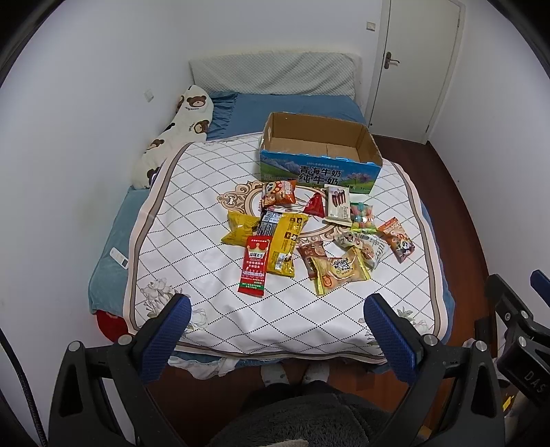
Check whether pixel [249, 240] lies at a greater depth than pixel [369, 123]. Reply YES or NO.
NO.

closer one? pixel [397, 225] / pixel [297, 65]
Pixel [397, 225].

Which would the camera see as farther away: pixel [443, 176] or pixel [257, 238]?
Pixel [443, 176].

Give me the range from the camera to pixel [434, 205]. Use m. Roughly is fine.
1.7 meters.

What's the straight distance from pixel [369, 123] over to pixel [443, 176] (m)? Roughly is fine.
1.2 meters.

